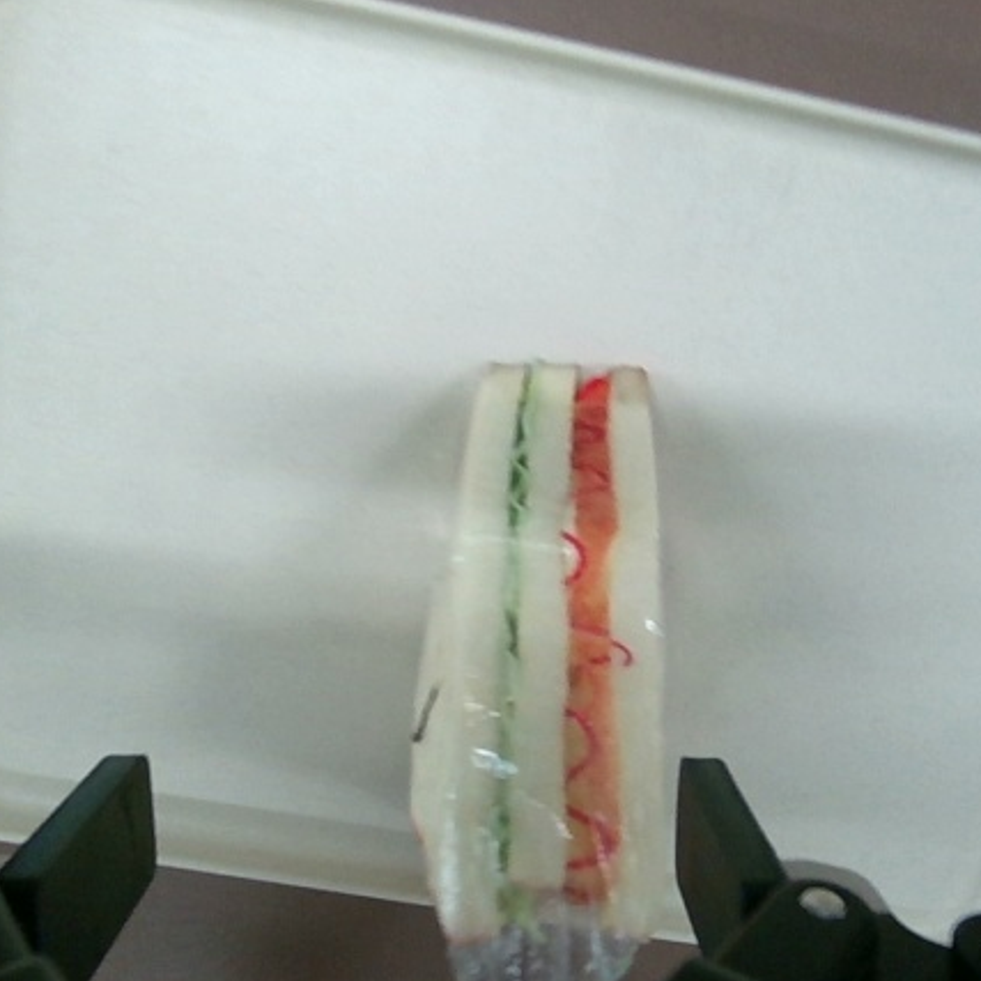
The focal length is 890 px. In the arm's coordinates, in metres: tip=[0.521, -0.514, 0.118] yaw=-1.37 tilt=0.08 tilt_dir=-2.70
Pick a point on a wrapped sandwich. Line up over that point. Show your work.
Wrapped sandwich: at (541, 658)
Going straight down, the gripper lands at: (435, 619)
Offset right in the picture: about 0.025 m
Offset up in the picture: about 0.002 m
Picture right, in the arm's axes = (cos(yaw), sin(yaw)) = (cos(-1.37), sin(-1.37)) = (0.199, -0.980)
Picture up, in the arm's axes = (-sin(yaw), cos(yaw)) = (0.980, 0.199)
Move = offset right * picture right + offset up * picture up = 0.025 * (0.199, -0.980) + 0.002 * (0.980, 0.199) = (0.007, -0.024) m
Goal = tip + move = (0.521, -0.514) + (0.007, -0.024) = (0.528, -0.538) m
Distance to move = sqrt(0.007^2 + (-0.024)^2) = 0.025 m
Lined up before the move (within 0.02 m)? 0.025 >= 0.02, so no
